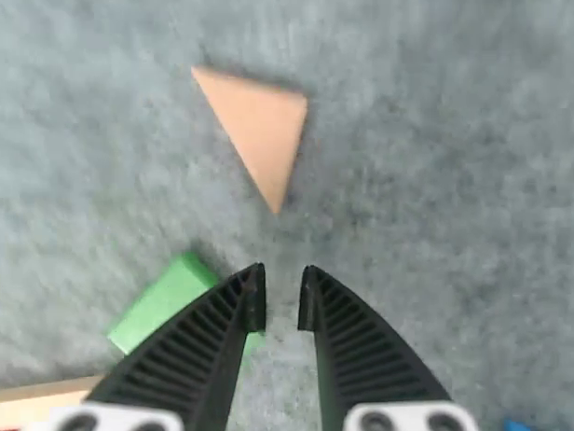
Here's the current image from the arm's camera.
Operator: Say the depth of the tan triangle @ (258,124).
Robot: 12.6 centimetres.
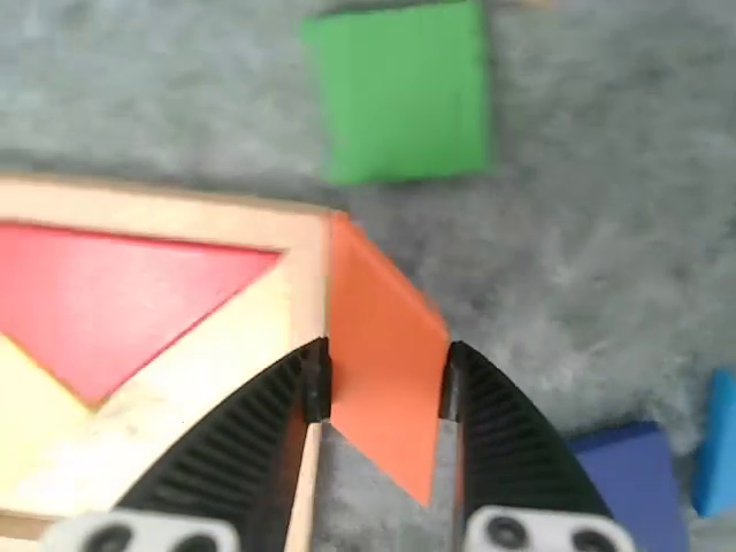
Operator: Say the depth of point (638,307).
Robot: 14.0 centimetres.
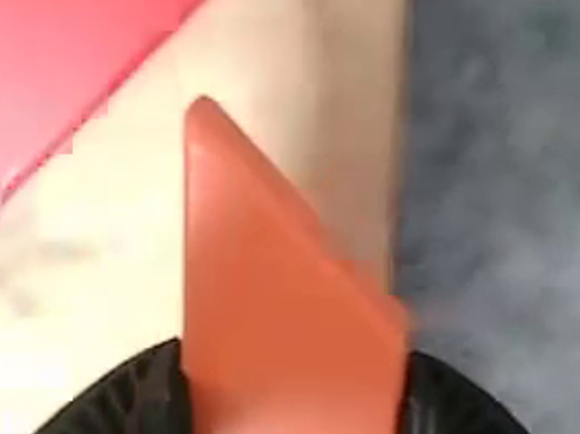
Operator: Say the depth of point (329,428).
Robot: 11.5 centimetres.
